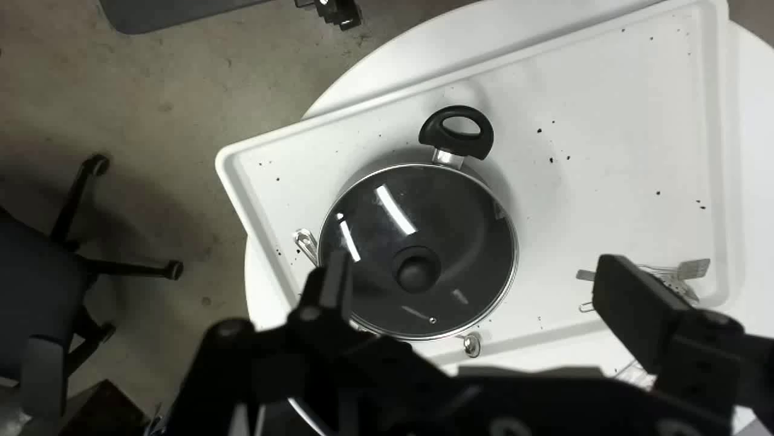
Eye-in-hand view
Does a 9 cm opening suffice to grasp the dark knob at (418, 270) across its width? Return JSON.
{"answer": true}

